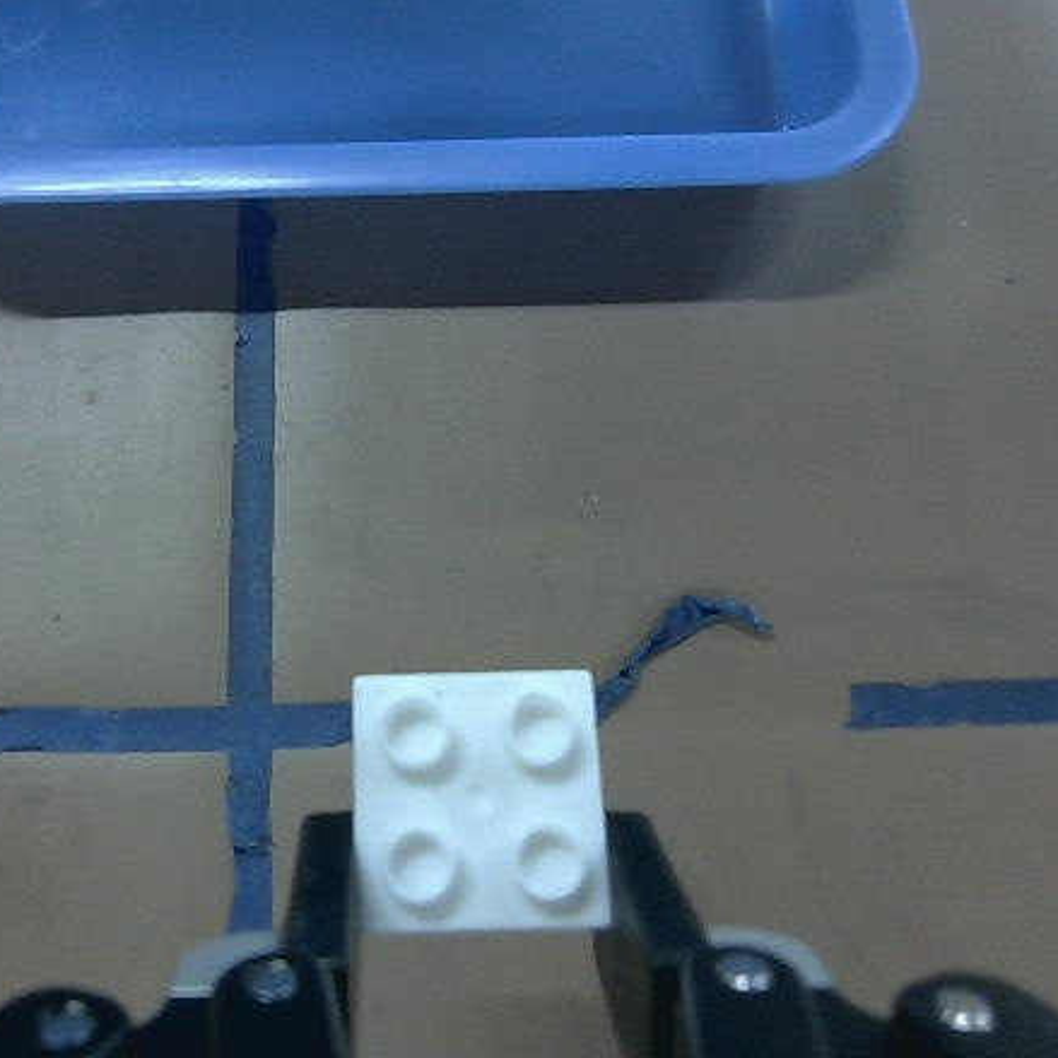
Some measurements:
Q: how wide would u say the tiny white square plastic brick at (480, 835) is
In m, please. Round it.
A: 0.03m.
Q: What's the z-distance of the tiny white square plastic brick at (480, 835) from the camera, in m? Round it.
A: 0.14m.
